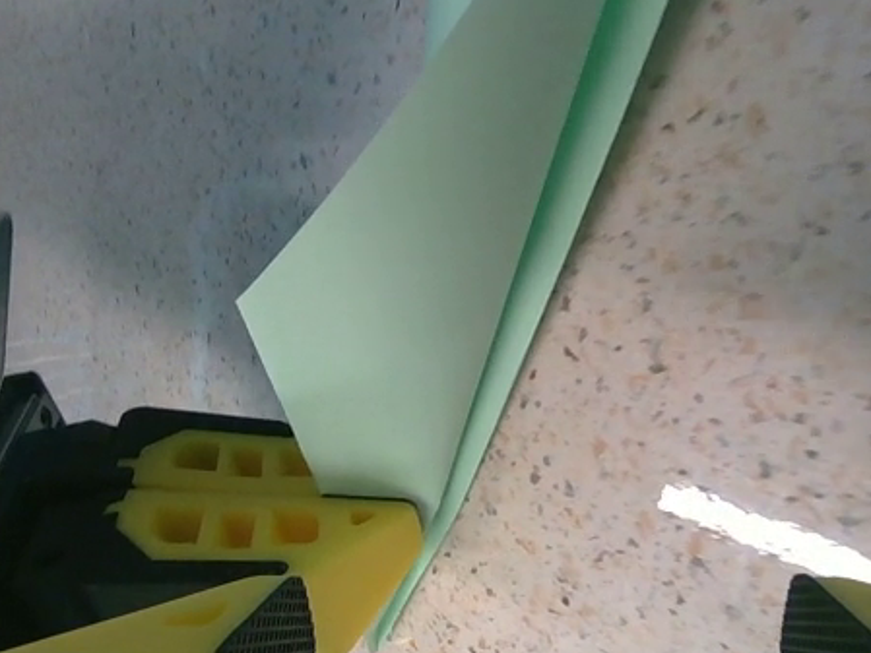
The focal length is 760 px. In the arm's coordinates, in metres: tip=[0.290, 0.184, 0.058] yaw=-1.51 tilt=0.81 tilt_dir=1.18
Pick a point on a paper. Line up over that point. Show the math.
Paper: at (392, 316)
Spot straight below the gripper: (752, 504)
Error right in the picture: about -0.052 m
Error up in the picture: about 0.031 m
Picture right, in the arm's axes = (cos(yaw), sin(yaw)) = (cos(-1.51), sin(-1.51)) = (0.061, -0.998)
Picture up, in the arm's axes = (-sin(yaw), cos(yaw)) = (0.998, 0.061)
Move = error right * picture right + error up * picture up = -0.052 * (0.061, -0.998) + 0.031 * (0.998, 0.061) = (0.028, 0.054) m
New position = tip + move = (0.290, 0.184) + (0.028, 0.054) = (0.318, 0.238) m
Length of the move = sqrt(0.028^2 + 0.054^2) = 0.061 m
Lined up before the move (within 0.02 m)? 0.061 >= 0.02, so no
